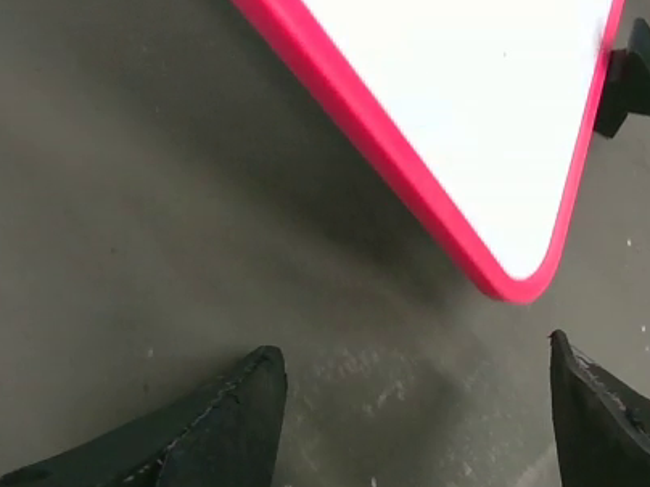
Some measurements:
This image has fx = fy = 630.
Checking the surface at 29,409 against the surface at 509,442, the one with less depth is the surface at 29,409.
In this image, the depth of the surface at 329,423 is roughly 6 inches.
As far as I can tell, the surface at 481,346 is 7 inches from the camera.
